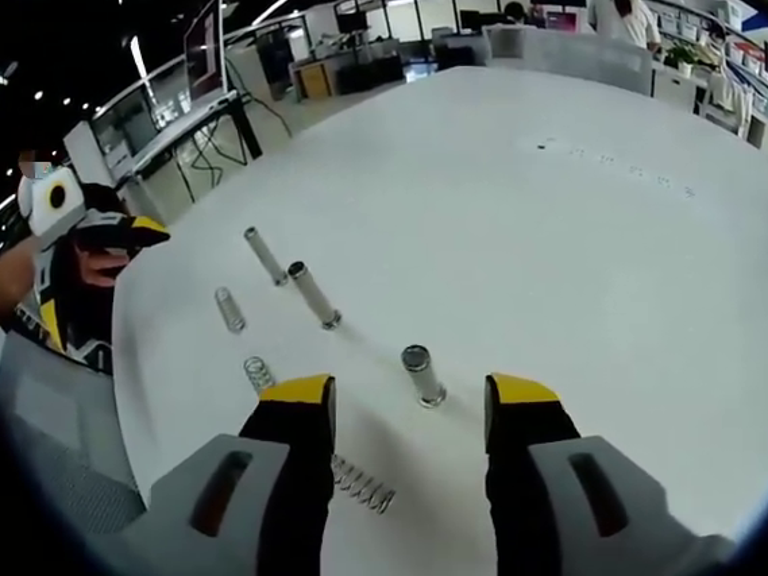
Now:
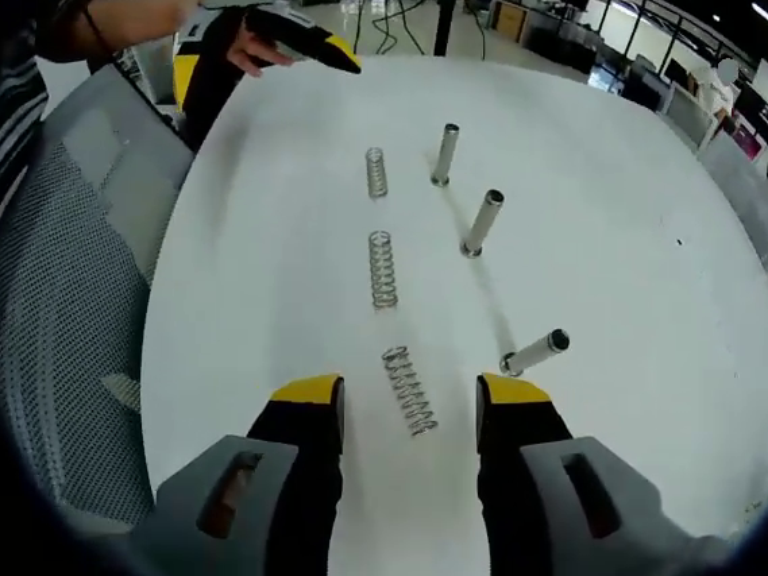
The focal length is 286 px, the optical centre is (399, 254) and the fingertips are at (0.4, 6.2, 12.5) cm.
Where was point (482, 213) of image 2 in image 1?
[301, 289]
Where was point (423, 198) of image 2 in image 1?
[275, 304]
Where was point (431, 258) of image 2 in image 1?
[301, 351]
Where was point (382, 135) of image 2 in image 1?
[222, 272]
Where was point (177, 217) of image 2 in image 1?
[127, 438]
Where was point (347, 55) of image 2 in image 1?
[154, 229]
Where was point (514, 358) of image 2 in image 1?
[418, 387]
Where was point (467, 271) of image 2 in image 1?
[338, 341]
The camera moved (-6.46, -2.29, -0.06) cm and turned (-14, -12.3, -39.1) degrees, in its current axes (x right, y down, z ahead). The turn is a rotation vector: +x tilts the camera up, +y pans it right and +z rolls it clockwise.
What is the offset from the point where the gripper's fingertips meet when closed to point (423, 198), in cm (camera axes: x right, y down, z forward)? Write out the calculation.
Same point in image 1: (275, 304)
Lens distortion: too large to triangulate
Depth by eye ≈ 23.7 cm
Right of the camera = (x − centre x) × depth ÷ focal length = (423 − 399) × 23.7 ÷ 286 = 2.0 cm
Down from the camera = (y − centre y) × depth ÷ focal length = (198 − 254) × 23.7 ÷ 286 = -4.6 cm
Offset = (right, down, depth) − fingertips = (2.0, -4.6, 23.7) − (0.4, 6.2, 12.5) = (1.6, -10.8, 11.2) cm
Between the fingers? no
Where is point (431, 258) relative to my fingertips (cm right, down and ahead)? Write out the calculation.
Same point in image 1: (301, 351)
Lens distortion: too large to triangulate
Depth by eye ≈ 20.4 cm
Right of the camera = (x − centre x) × depth ÷ focal length = (431 − 399) × 20.4 ÷ 286 = 2.3 cm
Down from the camera = (y − centre y) × depth ÷ focal length = (258 − 254) × 20.4 ÷ 286 = 0.3 cm
Offset = (right, down, depth) − fingertips = (2.3, 0.3, 20.4) − (0.4, 6.2, 12.5) = (1.9, -5.9, 7.9) cm
Between the fingers? no
